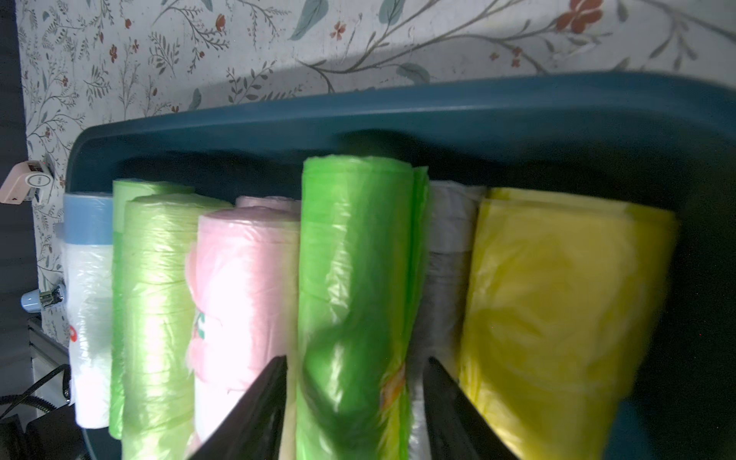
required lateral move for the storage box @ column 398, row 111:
right
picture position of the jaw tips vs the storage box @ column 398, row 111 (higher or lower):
lower
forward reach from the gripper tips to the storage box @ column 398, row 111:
2.3 centimetres
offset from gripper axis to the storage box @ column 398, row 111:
right by 1.2 centimetres / up by 8.2 centimetres
